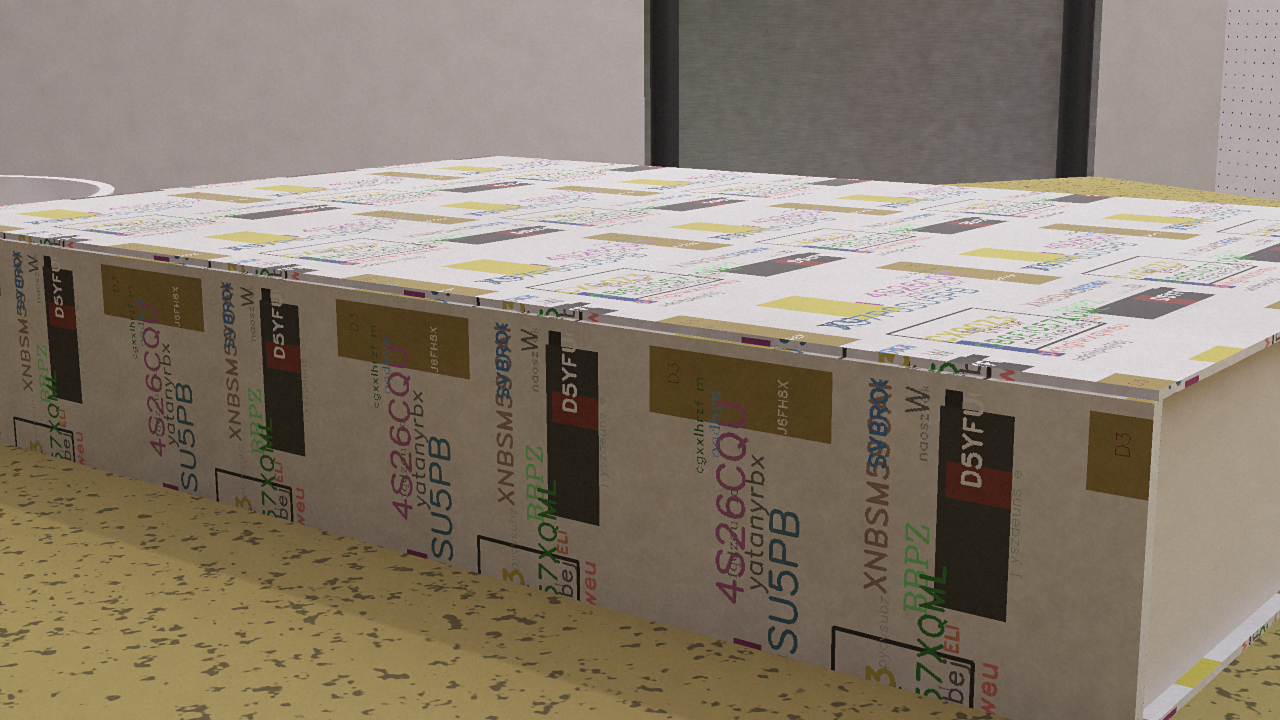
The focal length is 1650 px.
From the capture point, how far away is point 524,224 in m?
0.26

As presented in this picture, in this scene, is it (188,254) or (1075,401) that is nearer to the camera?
(1075,401)

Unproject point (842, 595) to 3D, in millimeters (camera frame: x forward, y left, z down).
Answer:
(169, -21, 24)

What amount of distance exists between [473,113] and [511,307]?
289.1 cm

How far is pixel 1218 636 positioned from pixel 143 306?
0.15 m

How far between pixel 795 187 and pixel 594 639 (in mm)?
153

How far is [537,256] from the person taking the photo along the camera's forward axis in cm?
22.8

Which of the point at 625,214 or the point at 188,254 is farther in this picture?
the point at 625,214

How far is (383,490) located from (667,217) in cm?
8.1

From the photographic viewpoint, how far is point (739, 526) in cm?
17.6

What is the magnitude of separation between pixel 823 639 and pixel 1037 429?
0.03 metres

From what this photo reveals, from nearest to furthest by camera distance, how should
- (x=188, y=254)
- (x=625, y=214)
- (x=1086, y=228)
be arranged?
(x=188, y=254)
(x=1086, y=228)
(x=625, y=214)

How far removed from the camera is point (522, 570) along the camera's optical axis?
0.646ft

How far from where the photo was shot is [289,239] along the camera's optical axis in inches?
9.68

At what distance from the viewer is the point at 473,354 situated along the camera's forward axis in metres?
0.20

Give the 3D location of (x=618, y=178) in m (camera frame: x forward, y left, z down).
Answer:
(0.334, 0.004, -0.037)

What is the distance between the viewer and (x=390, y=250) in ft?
0.77

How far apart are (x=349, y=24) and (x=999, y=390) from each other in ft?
9.90

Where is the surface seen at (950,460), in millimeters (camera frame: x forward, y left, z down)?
(159, -30, 10)

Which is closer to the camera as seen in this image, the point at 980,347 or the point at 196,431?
the point at 980,347

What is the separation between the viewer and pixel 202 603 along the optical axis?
0.19 m

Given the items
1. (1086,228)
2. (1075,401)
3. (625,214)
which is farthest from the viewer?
(625,214)

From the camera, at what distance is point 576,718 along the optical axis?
16.0cm
